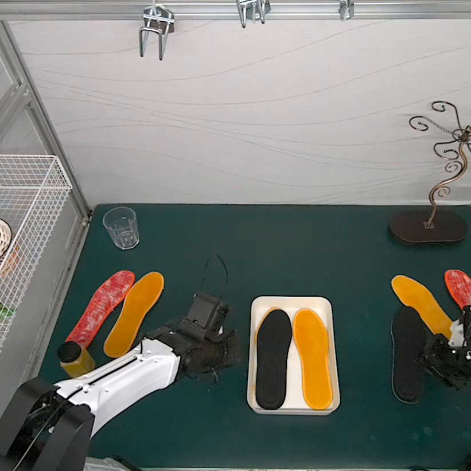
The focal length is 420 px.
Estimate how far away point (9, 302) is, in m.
0.63
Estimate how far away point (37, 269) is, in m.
0.71
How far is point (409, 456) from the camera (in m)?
0.83
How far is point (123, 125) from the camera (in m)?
1.05
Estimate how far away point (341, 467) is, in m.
0.81
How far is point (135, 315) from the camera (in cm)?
101.0
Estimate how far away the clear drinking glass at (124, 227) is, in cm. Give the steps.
Edges: (112, 206), (135, 248)
True span ≈ 12.5 cm
Span in pixels = √((135 − 112)² + (248 − 206)²) = 48 px
Depth = focal length × true span / span in pixels = 420 × 12.5 / 48 = 109.4 cm
